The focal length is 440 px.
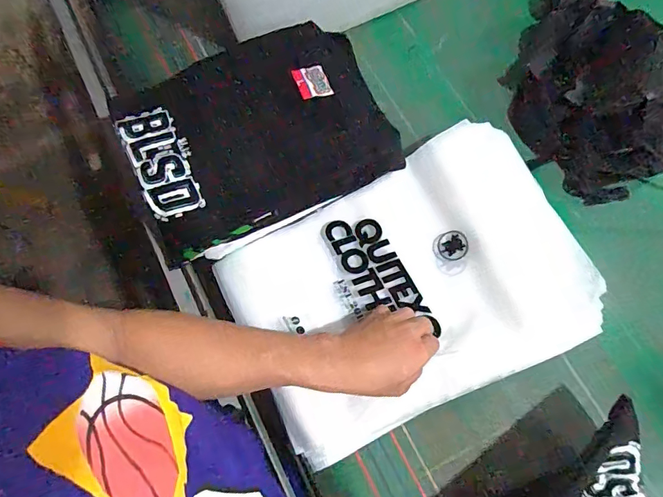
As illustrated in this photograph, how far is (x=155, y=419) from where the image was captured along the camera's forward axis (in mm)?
315

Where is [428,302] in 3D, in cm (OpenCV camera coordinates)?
(11.7, 6.5, 52.8)

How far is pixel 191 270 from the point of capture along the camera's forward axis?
21.45 inches

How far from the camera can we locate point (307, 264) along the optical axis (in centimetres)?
54.9

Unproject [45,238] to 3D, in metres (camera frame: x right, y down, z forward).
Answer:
(-0.325, -0.012, 0.496)

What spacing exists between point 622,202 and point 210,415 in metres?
0.583

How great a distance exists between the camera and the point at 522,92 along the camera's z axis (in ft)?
2.171

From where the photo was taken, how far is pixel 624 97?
0.583 metres

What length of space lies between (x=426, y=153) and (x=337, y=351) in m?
0.278

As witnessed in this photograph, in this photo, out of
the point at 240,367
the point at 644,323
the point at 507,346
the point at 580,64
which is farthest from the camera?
the point at 580,64

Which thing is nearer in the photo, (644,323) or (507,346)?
(507,346)

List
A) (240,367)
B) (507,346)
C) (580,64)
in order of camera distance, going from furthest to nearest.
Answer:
(580,64), (507,346), (240,367)

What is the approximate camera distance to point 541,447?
0.494m

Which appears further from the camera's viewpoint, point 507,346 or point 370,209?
point 370,209

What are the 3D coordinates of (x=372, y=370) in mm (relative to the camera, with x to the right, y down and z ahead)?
(40, 118, 422)

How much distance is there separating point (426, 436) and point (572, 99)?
499mm

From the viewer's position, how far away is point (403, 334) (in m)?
0.436

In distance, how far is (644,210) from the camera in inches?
23.25

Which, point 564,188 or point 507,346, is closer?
point 507,346

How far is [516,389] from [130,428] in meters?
0.438

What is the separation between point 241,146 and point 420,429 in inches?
16.08

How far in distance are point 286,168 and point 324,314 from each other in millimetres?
183

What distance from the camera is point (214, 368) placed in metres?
0.407
